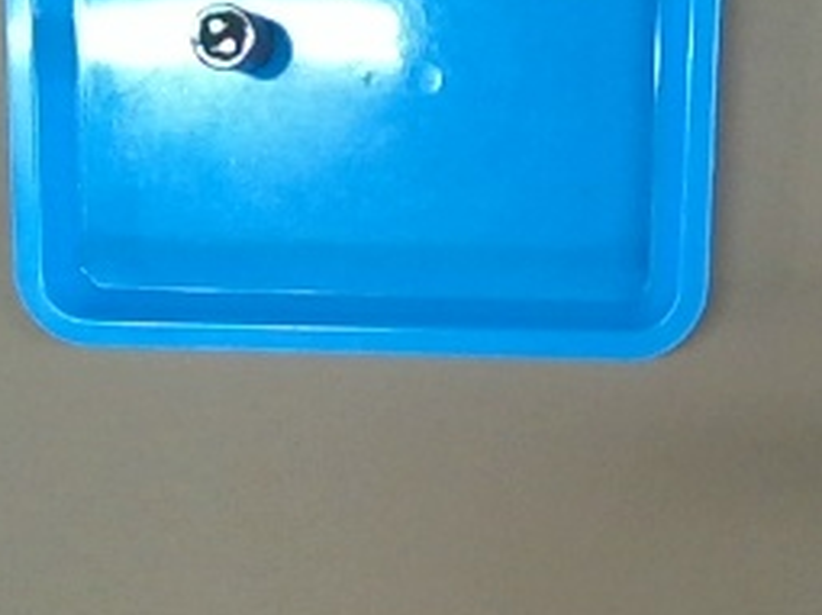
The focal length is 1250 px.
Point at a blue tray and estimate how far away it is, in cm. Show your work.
Pixel: (359, 46)
Edge pixels: (7, 60), (713, 73)
Apparent span = √((713 − 7)² + (73 − 60)²) = 706 px
Actual span ≈ 33.3 cm
Depth = focal length × actual span / apparent span = 1250 × 33.3 / 706 = 59.0 cm
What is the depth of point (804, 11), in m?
0.602
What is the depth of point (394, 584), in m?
0.647
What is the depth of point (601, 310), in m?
0.620
